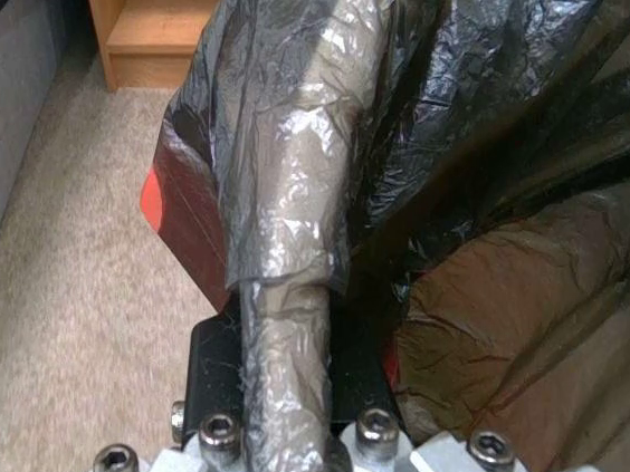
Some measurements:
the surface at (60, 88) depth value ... 84 cm.
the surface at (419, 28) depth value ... 14 cm.
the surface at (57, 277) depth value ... 64 cm.
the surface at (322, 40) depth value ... 12 cm.
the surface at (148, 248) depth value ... 67 cm.
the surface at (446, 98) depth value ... 15 cm.
